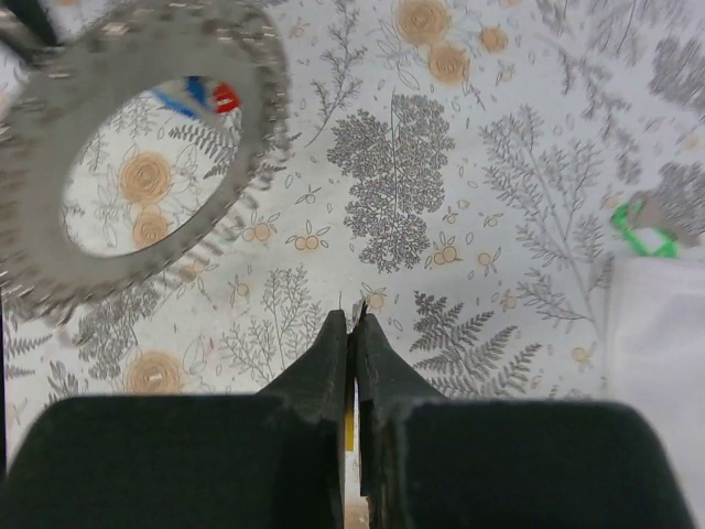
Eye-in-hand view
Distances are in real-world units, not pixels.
> How far would I have to move to get from the spot at [8, 343] to the spot at [630, 47] in a straight line?
498 mm
> What's the camera's distance to the spot at [7, 385]?
302 mm
> How far does the spot at [151, 147] lie from the point of view of this shot?
319 mm
> what depth is the spot at [87, 311] at
306 mm
> What is the depth value of the spot at [508, 138]?
306 mm
